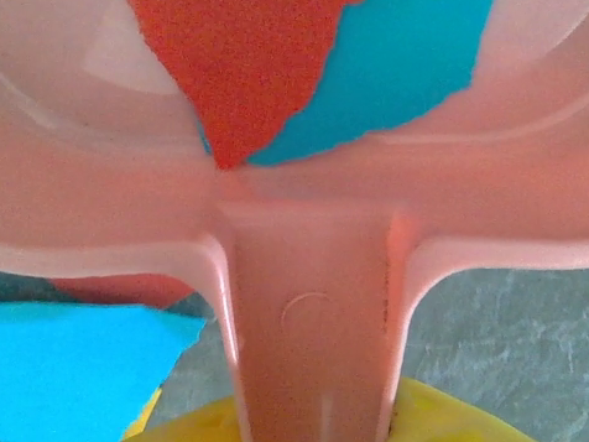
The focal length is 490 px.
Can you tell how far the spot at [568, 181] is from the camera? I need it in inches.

2.9 in

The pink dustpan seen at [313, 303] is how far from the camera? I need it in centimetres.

6.7 cm

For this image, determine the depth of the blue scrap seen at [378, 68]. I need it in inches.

3.2 in

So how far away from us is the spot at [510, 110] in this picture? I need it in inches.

3.3 in

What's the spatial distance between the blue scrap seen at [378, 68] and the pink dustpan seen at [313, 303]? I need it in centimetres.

4.2 cm

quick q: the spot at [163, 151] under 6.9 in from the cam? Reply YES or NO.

YES

